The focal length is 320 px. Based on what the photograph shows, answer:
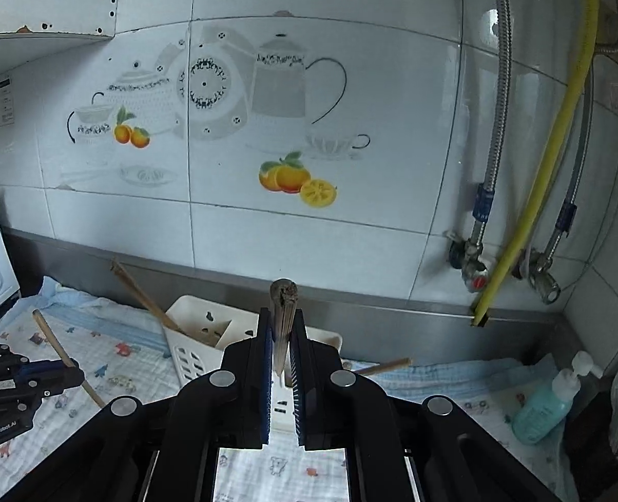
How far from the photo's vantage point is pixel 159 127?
0.37 metres

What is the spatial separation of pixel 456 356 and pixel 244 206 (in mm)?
416

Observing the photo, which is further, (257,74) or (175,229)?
(175,229)

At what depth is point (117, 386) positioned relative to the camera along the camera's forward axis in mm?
369

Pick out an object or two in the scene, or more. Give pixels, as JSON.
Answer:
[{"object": "holder", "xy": [200, 342]}, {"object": "yellow hose", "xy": [549, 157]}]

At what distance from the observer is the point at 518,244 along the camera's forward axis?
36.8 centimetres

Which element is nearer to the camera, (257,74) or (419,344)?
(257,74)

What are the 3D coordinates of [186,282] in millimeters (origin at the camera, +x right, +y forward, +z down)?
(-185, 452, 48)

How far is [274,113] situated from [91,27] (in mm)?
278

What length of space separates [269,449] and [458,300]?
0.34 meters

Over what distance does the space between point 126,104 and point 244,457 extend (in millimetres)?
494

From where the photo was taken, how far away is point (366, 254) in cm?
43.1

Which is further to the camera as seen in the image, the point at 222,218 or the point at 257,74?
the point at 222,218

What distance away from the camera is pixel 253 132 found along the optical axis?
36.5cm

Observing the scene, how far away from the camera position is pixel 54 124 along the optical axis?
0.37 metres

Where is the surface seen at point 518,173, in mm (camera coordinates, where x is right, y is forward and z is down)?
(284, 347, -99)

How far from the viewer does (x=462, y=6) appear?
0.26m

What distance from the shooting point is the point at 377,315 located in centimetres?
44.3
